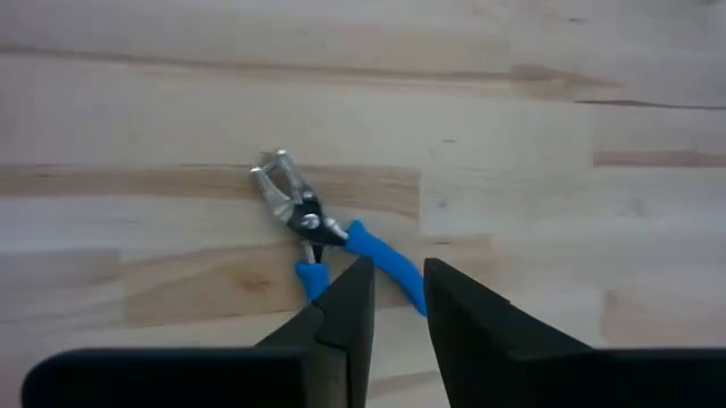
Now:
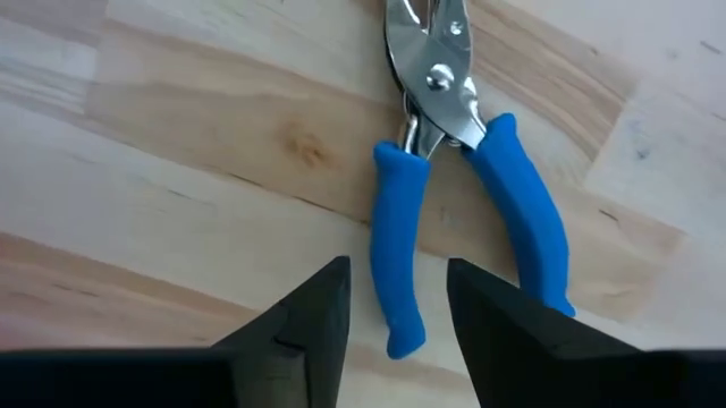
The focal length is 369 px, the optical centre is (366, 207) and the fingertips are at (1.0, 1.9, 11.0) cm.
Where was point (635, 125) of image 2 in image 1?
[430, 191]
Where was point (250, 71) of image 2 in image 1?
[208, 257]
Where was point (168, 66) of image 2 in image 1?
[163, 273]
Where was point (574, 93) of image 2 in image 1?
[389, 191]
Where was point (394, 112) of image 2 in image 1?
[295, 242]
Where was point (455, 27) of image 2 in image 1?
[307, 194]
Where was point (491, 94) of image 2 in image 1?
[346, 210]
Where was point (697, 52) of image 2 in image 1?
[444, 146]
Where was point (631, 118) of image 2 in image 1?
[426, 189]
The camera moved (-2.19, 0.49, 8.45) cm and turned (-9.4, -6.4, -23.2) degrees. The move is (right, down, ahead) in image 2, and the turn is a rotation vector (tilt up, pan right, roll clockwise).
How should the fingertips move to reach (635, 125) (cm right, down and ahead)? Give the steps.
Same point in image 1: (430, 191)
Lens distortion: small
Corrected for the turn = (430, 191) rotated by (9.4, 6.4, 23.2) degrees = (487, 166)
Parallax in x = 487 - 635 = -148 px
Pixels from centre = 487 - 366 = 121 px
Depth = (focal length * move right - pixels from centre * move ahead) / parallax = (369 * (-2.19) - 121 * 8.45) / (-148) = (-808.11 - 1022.45) / (-148) = -1830.56 / (-148) = 12.4 cm
Right of the camera ~ 9.2 cm
Down from the camera ~ -2.8 cm
From the fingertips = (right, down, depth) - fingertips = (9.2, -2.8, 12.4) - (1.0, 1.9, 11.0) = (8.2, -4.7, 1.4) cm
Between the fingers? no
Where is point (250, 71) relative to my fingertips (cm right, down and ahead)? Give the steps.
Same point in image 1: (208, 257)
Lens distortion: small
Corrected for the turn = (208, 257) rotated by (9.4, 6.4, 23.2) degrees = (258, 141)
Parallax in y = 141 - 71 = 70 px
Pixels from centre = 141 - 207 = -66 px
Depth = (focal length * move down - pixels from centre * move ahead) / parallax = (369 * 0.49 - (-66) * 8.45) / 70 = (180.81 - (-557.7)) / 70 = 738.51 / 70 = 10.6 cm
Right of the camera = (x - centre x) * depth / focal length = (250 - 366) * 10.6 / 369 = -3.3 cm
Down from the camera = (y - centre y) * depth / focal length = (71 - 207) * 10.6 / 369 = -3.9 cm
From the fingertips = (right, down, depth) - fingertips = (-3.3, -3.9, 10.6) - (1.0, 1.9, 11.0) = (-4.3, -5.8, -0.4) cm
Between the fingers? no
